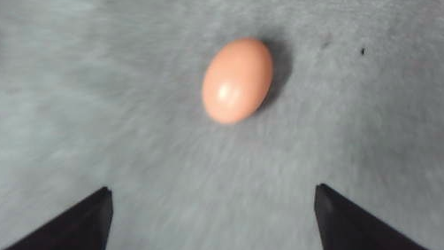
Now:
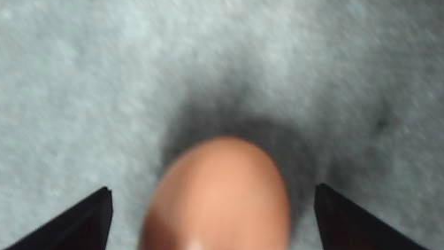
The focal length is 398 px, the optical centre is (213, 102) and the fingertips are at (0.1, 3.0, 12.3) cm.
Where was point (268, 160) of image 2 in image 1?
[266, 50]
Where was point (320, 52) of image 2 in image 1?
[302, 10]
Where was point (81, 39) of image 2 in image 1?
[188, 2]
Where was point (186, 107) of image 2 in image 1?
[234, 35]
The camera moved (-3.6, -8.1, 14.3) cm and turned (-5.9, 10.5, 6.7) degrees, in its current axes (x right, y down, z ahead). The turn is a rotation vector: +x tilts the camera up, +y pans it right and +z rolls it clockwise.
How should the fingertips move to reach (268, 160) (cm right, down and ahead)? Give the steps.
Match in image 1: (266, 50)
Lens distortion: small
Without the rotation = (266, 50) rotated by (5.9, -10.5, -6.7) degrees = (184, 6)
Parallax in y = 6 − 160 = -154 px
Pixels from centre = 6 − 102 = -96 px
Depth = (focal length × move down − pixels from centre × move ahead) ÷ parallax = (398 × (-8.1) − (-96) × 14.3) ÷ (-154) = (-3223.8 − (-1372.8)) ÷ (-154) = -1851 ÷ (-154) = 12.0 cm
Right of the camera = (x − centre x) × depth ÷ focal length = (268 − 213) × 12.0 ÷ 398 = 1.7 cm
Down from the camera = (y − centre y) × depth ÷ focal length = (160 − 102) × 12.0 ÷ 398 = 1.7 cm
From the fingertips = (right, down, depth) − fingertips = (1.7, 1.7, 12.0) − (0.1, 3.0, 12.3) = (1.6, -1.3, -0.3) cm
If I closed now, would that point be between the fingertips? maybe
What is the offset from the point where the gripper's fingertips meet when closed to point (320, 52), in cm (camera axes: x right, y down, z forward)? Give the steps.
Match in image 1: (302, 10)
Lens distortion: small
Without the rotation = (302, 10) rotated by (5.9, -10.5, -6.7) degrees = (216, -38)
Parallax in x = 216 − 320 = -104 px
Pixels from centre = 216 − 213 = 3 px
Depth = (focal length × move right − pixels from centre × move ahead) ÷ parallax = (398 × (-3.6) − 3 × 14.3) ÷ (-104) = (-1432.8 − 42.9) ÷ (-104) = -1475.7 ÷ (-104) = 14.2 cm
Right of the camera = (x − centre x) × depth ÷ focal length = (320 − 213) × 14.2 ÷ 398 = 3.8 cm
Down from the camera = (y − centre y) × depth ÷ focal length = (52 − 102) × 14.2 ÷ 398 = -1.8 cm
From the fingertips = (right, down, depth) − fingertips = (3.8, -1.8, 14.2) − (0.1, 3.0, 12.3) = (3.7, -4.8, 1.9) cm
If I closed now, would that point be between the fingertips? no
